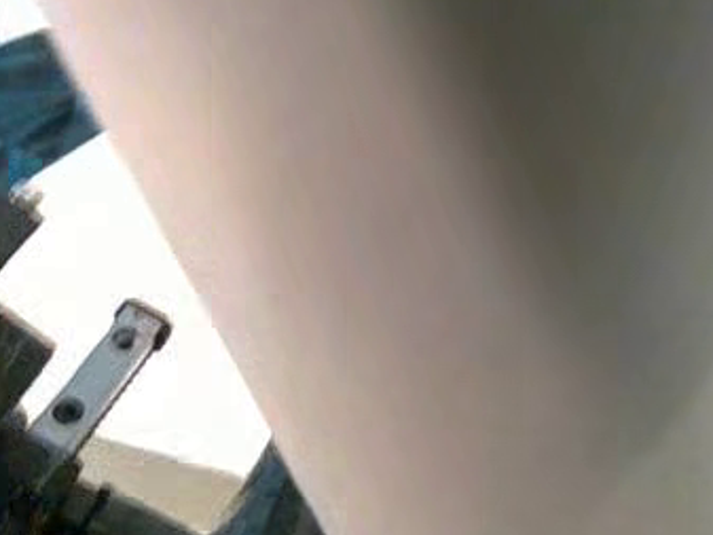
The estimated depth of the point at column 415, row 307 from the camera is 0.051 meters.
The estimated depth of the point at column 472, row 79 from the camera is 0.041 meters.
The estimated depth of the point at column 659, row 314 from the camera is 0.049 meters.
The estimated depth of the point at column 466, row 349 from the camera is 0.052 meters.
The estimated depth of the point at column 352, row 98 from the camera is 0.043 meters.
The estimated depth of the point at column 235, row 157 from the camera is 0.048 meters.
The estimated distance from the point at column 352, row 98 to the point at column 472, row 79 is 0.006 meters.
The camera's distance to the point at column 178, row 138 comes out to 0.050 meters.
